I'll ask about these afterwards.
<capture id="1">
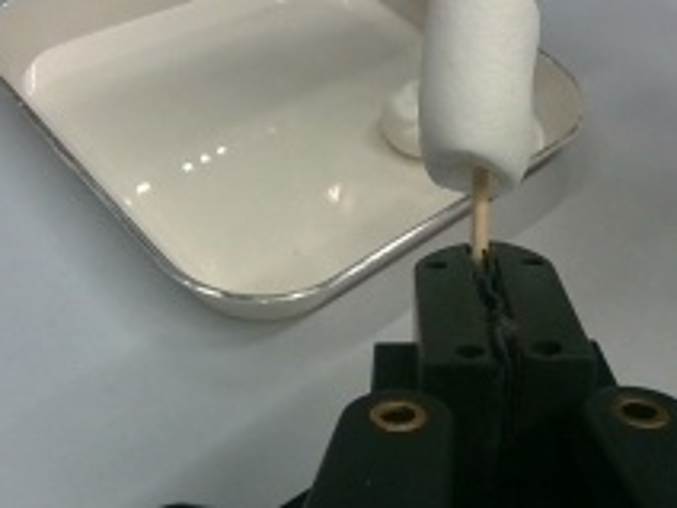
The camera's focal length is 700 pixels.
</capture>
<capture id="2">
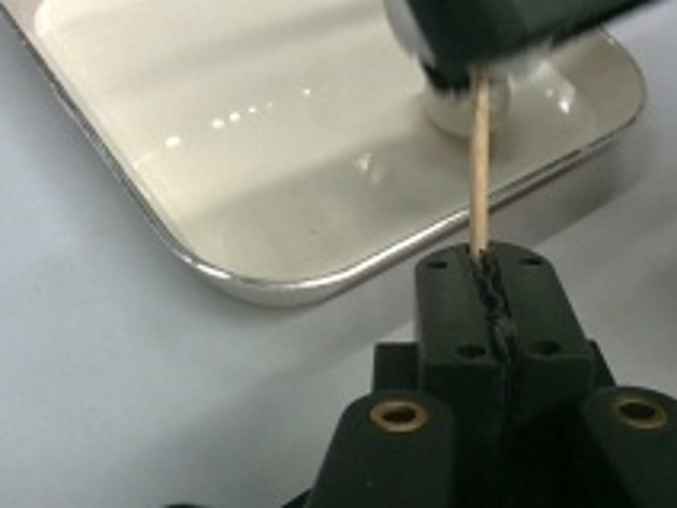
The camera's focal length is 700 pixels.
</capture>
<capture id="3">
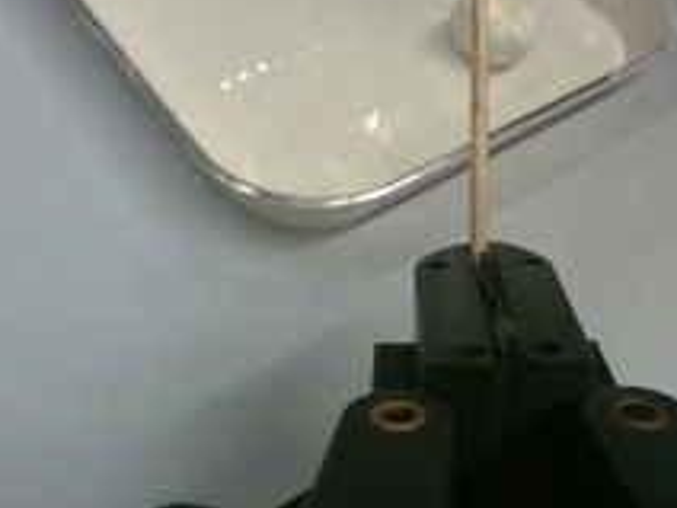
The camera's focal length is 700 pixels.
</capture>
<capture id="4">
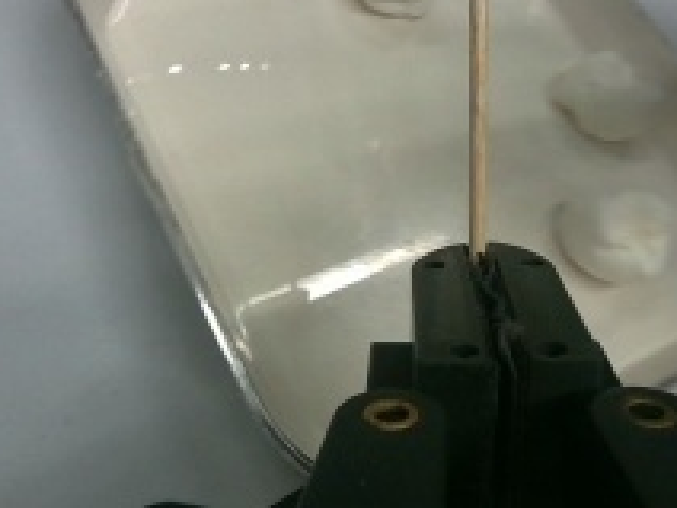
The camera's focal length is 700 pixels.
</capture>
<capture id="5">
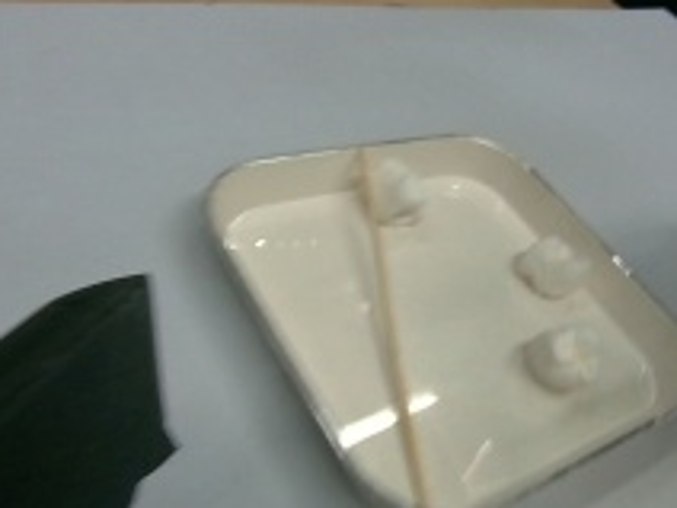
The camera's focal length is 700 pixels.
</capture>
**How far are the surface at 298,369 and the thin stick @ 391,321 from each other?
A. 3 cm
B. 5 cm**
B

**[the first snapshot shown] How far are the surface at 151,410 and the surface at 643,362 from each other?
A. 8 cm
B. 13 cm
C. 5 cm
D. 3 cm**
B

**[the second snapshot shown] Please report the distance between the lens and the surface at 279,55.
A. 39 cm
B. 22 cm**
B

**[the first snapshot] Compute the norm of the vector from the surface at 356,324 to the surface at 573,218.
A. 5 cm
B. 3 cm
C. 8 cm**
C

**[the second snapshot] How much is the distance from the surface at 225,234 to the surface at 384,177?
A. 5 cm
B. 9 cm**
A

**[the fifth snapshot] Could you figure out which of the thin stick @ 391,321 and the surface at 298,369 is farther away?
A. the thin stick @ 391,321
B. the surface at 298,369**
A

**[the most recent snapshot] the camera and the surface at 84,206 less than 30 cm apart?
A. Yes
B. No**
A

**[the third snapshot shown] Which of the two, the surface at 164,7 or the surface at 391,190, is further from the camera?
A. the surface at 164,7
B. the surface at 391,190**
A

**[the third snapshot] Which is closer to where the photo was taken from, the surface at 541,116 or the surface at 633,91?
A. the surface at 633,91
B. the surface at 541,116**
B

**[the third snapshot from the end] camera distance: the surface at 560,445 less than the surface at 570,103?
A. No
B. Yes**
B

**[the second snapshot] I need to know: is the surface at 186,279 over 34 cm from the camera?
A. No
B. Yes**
A

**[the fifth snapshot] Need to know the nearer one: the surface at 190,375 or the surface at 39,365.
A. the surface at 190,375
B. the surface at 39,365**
B

